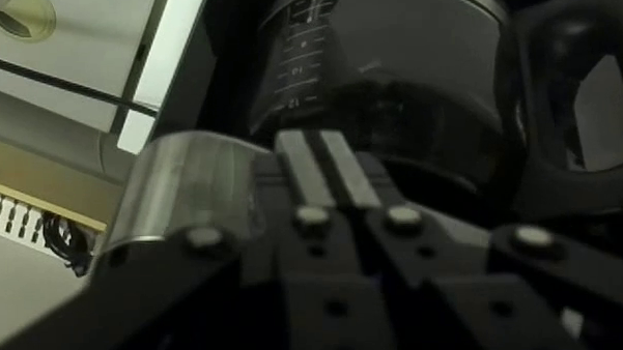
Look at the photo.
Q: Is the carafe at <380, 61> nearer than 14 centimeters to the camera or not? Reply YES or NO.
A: NO
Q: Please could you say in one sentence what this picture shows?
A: The picture shows a close view past a robot gripper towards a dark glass carafe with a handle and a shiny silver cylindrical object beside it.
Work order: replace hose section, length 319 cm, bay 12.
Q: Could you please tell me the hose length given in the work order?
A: The hose length given is 319 cm.
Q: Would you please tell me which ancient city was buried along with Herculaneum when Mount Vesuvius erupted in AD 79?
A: Pompeii was buried along with Herculaneum.
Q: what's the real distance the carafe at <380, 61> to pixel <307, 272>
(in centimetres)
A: 22.3 centimeters
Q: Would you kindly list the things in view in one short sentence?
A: In view are a dark carafe with markings, a shiny silver cylindrical object, dark cables and the gripper's fingers.
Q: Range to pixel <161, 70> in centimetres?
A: 52.5 centimeters
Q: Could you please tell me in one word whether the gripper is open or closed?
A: Closed
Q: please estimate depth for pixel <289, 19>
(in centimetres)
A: 36.1 centimeters
